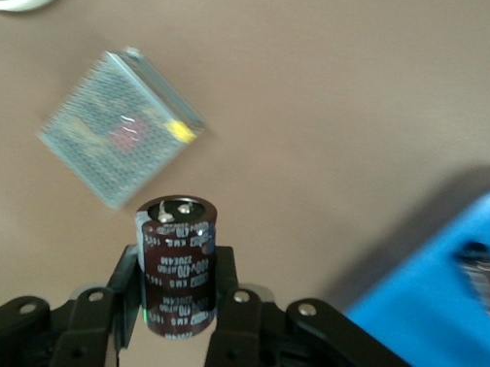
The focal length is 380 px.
Looking at the picture, what's the actual width of the capacitor at (175, 225)? (in cm)
=> 2.7 centimetres.
The length of the capacitor at (175, 225) is what? (in cm)
=> 5.2 centimetres.
I want to know how far the capacitor at (175, 225) is from the camera. (in cm)
=> 12.9 centimetres.
